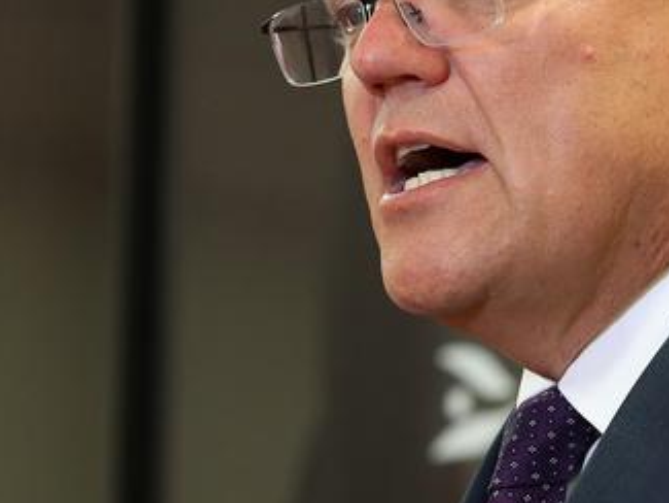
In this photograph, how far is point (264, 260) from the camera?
5.14m

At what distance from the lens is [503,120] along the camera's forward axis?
2.91m

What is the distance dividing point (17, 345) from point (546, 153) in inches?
112

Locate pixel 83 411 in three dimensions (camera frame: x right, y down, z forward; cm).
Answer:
(-35, 22, 555)

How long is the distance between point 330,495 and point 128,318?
0.55m

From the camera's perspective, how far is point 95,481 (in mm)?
5524

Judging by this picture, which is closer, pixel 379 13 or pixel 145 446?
pixel 379 13

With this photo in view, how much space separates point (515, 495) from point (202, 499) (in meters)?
2.39

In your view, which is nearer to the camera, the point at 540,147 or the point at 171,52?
the point at 540,147

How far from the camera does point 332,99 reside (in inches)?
197

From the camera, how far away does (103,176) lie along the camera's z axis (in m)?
5.58

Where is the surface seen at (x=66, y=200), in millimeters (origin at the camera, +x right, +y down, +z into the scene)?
(-381, -72, 5628)

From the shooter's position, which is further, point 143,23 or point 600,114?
point 143,23

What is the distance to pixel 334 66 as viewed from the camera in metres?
3.52

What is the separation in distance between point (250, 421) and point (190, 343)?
0.70 feet

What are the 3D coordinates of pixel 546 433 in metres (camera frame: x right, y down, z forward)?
(0.16, 0.13, 2.94)

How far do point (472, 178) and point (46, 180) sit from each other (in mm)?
2778

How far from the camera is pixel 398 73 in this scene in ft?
9.86

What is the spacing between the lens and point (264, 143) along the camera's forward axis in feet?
17.0

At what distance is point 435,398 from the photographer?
15.5 ft

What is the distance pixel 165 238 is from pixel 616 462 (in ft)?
9.29
